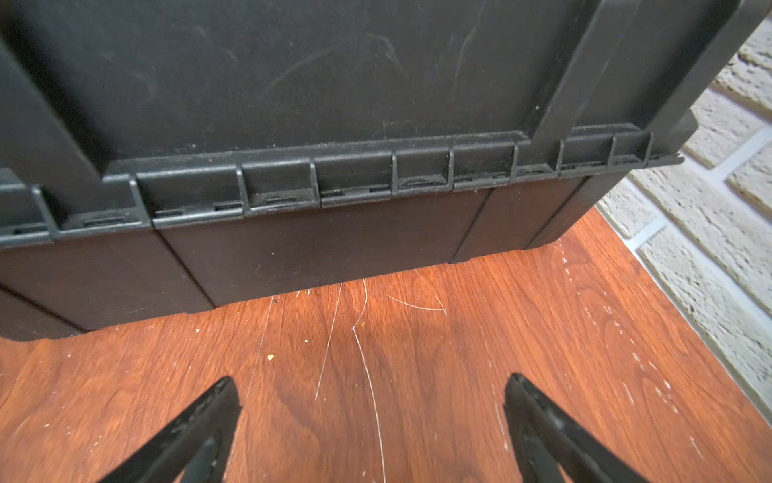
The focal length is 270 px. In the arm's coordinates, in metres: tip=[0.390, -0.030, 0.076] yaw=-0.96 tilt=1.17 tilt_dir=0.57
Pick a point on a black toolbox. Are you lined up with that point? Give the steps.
Black toolbox: pixel (242, 149)
Going straight down, the gripper lands at: (363, 425)
Gap right in the image ~ -0.052 m
Gap up in the image ~ 0.060 m
Image right, in the arm's axes = (cos(yaw), sin(yaw)) = (cos(-0.96), sin(-0.96)) = (0.574, -0.819)
Image up, in the arm's axes = (-sin(yaw), cos(yaw)) = (0.819, 0.574)
Move = gap right * image right + gap up * image up = -0.052 * (0.574, -0.819) + 0.060 * (0.819, 0.574) = (0.019, 0.077) m
Target = tip + move = (0.390, -0.030) + (0.019, 0.077) = (0.409, 0.047) m
Length of the move = sqrt(0.019**2 + 0.077**2) = 0.079 m
Lined up (within 0.02 m)? 0.079 >= 0.02, so no
